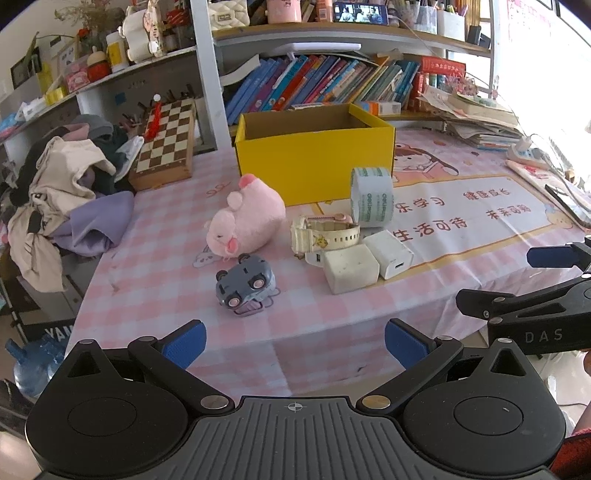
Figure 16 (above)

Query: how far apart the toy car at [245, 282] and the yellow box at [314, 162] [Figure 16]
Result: 22 centimetres
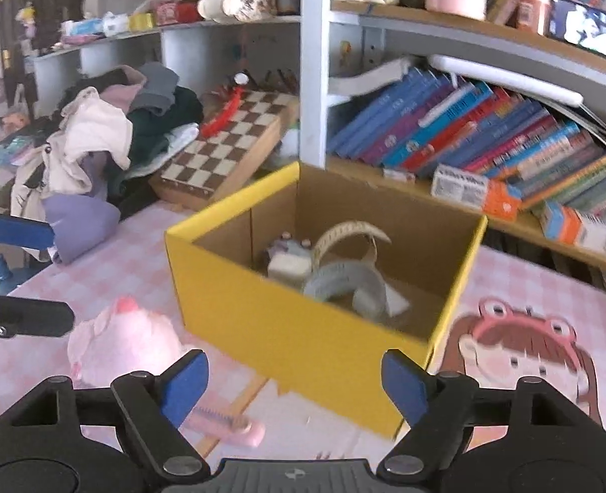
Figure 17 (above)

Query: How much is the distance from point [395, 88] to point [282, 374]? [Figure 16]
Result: 87 centimetres
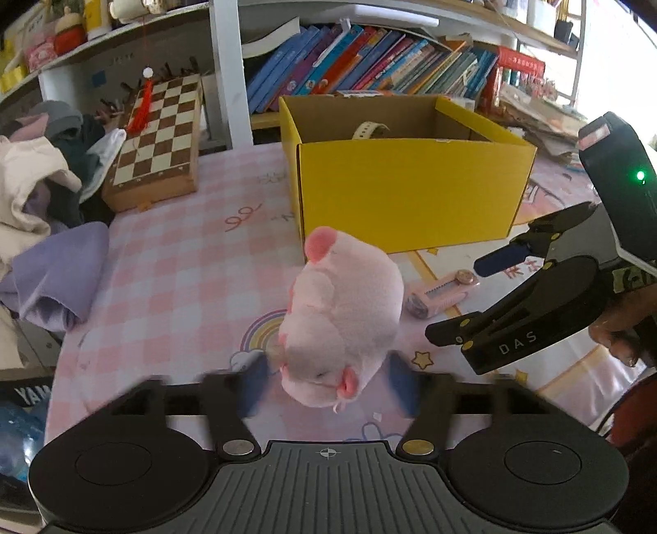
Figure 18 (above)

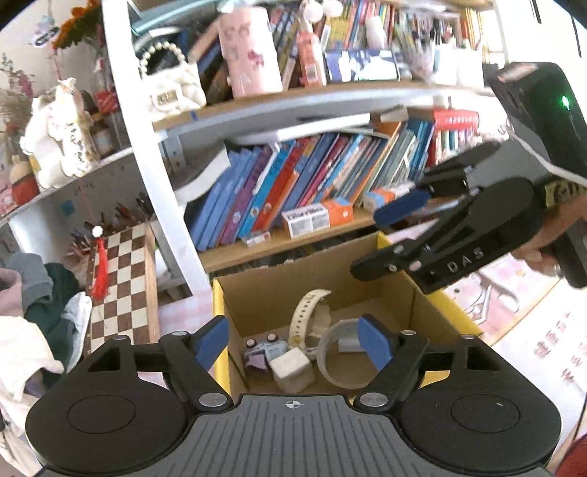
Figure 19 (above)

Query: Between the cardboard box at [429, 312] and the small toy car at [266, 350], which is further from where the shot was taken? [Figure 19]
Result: the small toy car
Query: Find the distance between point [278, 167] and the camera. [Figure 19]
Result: 54 centimetres
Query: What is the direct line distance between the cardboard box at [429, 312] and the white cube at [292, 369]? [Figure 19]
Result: 17 centimetres
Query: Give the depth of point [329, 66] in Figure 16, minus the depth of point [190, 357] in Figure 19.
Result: 59 centimetres
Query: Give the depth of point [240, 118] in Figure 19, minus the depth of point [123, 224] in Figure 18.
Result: 27 centimetres
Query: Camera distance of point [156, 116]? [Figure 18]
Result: 39 centimetres
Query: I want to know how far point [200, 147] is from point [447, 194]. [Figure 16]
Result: 67 centimetres
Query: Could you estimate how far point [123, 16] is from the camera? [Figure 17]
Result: 77 centimetres
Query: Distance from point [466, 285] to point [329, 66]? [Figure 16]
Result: 71 centimetres
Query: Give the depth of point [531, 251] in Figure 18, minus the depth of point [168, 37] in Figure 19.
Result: -12 centimetres
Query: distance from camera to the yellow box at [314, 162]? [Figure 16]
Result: 38 centimetres
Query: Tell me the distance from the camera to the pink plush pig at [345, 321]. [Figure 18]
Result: 14 centimetres
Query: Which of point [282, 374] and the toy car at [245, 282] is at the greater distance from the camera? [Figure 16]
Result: point [282, 374]
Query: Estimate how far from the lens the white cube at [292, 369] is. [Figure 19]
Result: 29 centimetres
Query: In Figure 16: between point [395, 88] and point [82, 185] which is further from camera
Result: point [395, 88]
